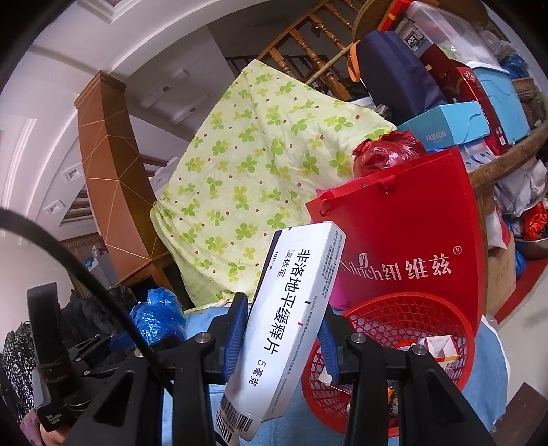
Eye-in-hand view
From the camera's viewpoint, the farther of the long white medicine box seen at column 291, row 319 and the spot at column 337, row 78 is the spot at column 337, row 78.
Measured point to point, the spot at column 168, row 154 and the long white medicine box seen at column 291, row 319 are 4517 mm apart.
From the spot at column 237, row 115 to the spot at column 164, row 109 it is 2322 mm.
The spot at column 156, row 104 has a depth from the camera of 2190 mm.
The camera is separated from the spot at column 164, row 109 by 2414 mm.
Measured in 3D, the distance from the spot at column 156, row 104 to the spot at column 190, row 149 is 2061 mm.
Of the spot at column 168, row 154 and the spot at column 160, row 305, the one nearer the lens is the spot at column 160, row 305.
Measured from the camera, the spot at column 237, row 115 is 1145 mm away.
